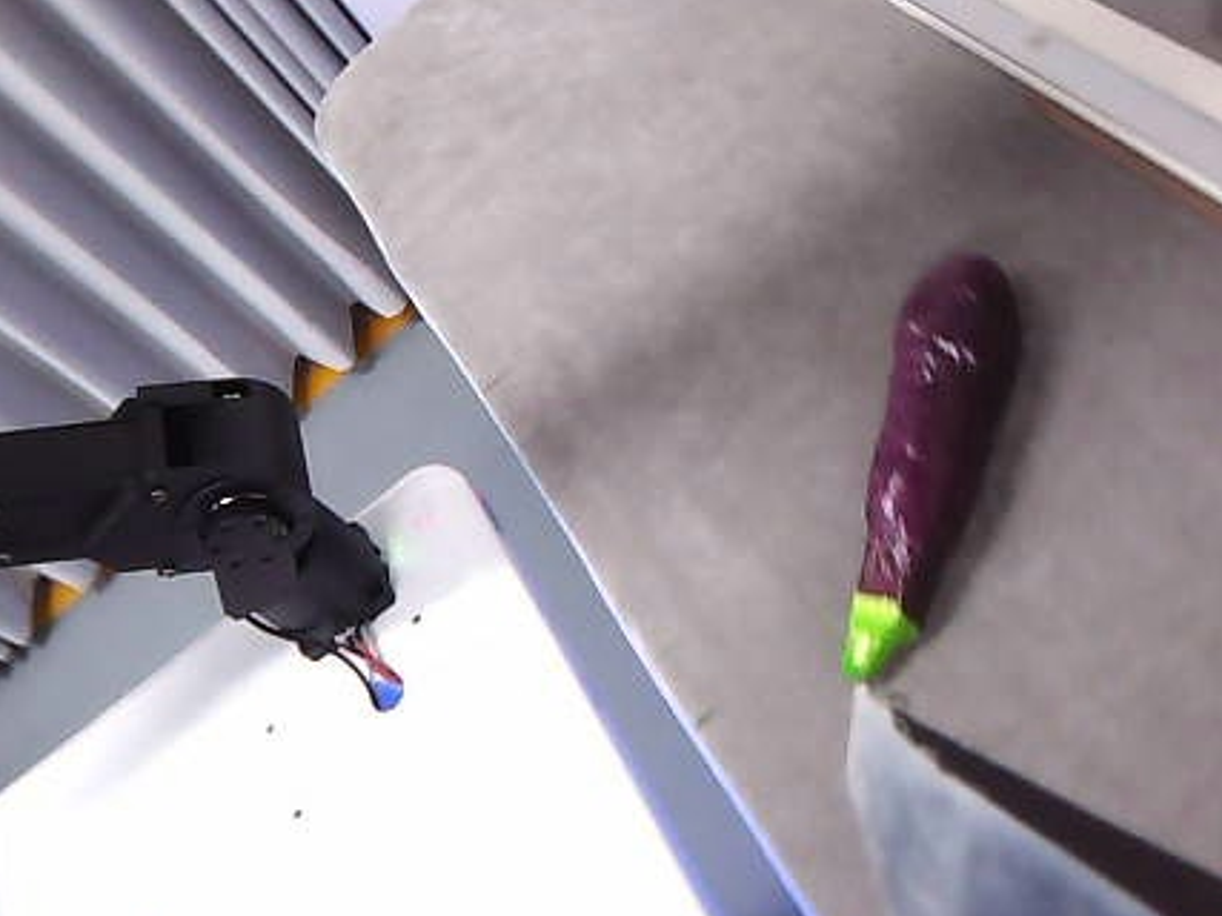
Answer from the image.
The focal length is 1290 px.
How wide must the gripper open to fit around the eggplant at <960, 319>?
About 38 mm.
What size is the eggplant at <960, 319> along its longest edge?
About 157 mm.
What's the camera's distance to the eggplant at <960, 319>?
About 484 mm.
